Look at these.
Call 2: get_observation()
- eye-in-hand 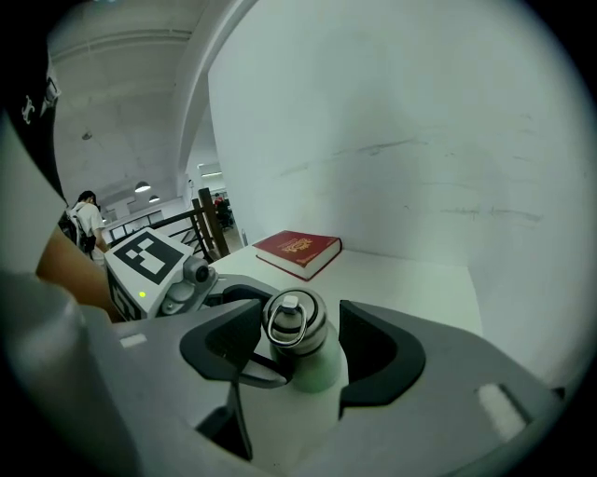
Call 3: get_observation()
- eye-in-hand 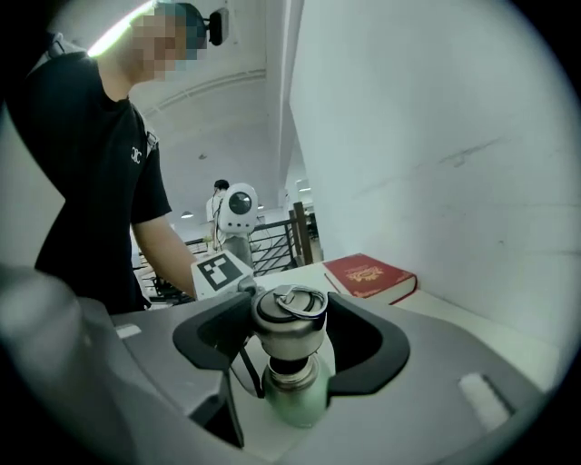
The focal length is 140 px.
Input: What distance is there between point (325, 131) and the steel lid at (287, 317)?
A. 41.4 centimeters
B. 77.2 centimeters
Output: B
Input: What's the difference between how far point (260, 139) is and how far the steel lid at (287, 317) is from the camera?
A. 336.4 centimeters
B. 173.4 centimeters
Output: A
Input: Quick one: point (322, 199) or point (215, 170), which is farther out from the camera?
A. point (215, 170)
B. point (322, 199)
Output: A
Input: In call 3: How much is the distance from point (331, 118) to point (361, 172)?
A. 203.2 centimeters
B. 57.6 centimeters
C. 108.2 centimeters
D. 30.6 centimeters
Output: D
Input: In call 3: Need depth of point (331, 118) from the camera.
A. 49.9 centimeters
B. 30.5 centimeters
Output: A
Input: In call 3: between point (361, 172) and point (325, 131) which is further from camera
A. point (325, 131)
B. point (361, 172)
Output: A
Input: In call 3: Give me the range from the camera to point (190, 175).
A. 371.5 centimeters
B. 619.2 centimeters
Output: A
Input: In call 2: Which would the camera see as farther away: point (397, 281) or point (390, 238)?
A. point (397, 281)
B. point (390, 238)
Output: B
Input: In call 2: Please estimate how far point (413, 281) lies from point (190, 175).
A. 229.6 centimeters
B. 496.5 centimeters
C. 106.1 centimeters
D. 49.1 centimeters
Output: B
